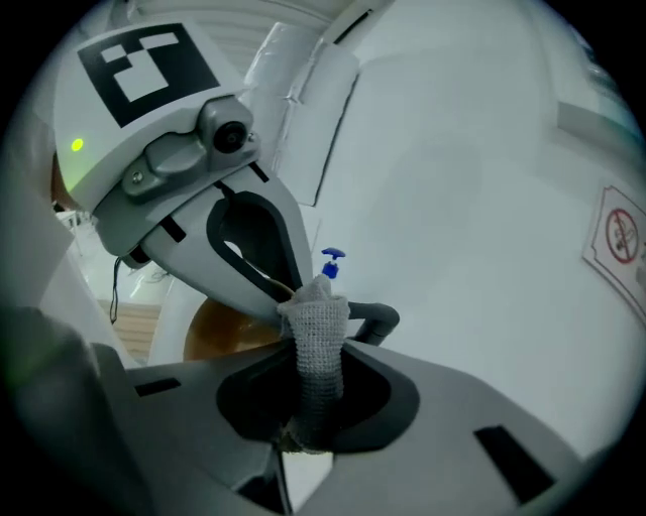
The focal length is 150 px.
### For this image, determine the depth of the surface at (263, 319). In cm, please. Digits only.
8.2

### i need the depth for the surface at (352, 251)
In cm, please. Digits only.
41.2

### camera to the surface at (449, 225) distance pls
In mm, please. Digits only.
207

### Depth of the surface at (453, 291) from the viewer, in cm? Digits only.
19.5

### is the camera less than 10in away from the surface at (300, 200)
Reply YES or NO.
NO

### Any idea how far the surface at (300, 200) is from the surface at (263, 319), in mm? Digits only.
559

